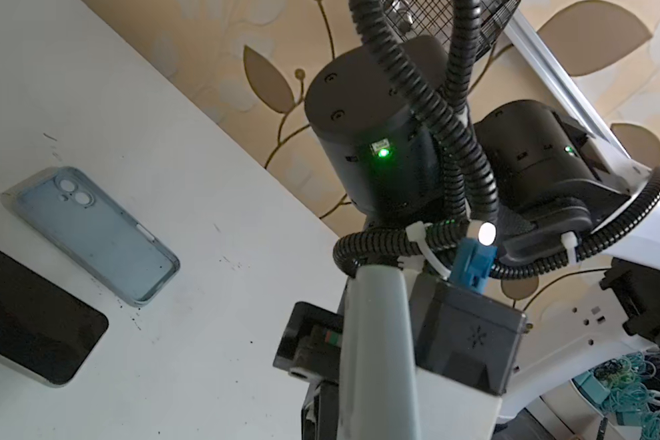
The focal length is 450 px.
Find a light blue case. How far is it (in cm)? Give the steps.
Location: (63, 204)
Endpoints: (73, 258), (117, 204)
Apparent span = sqrt((117 - 73)**2 + (258 - 204)**2) = 70 px
Real span ~ 7.2 cm
Distance from the camera = focal length * real span / apparent span = 450 * 7.2 / 70 = 46.3 cm
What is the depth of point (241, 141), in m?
0.778
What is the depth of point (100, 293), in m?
0.426
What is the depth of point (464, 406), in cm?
12.6
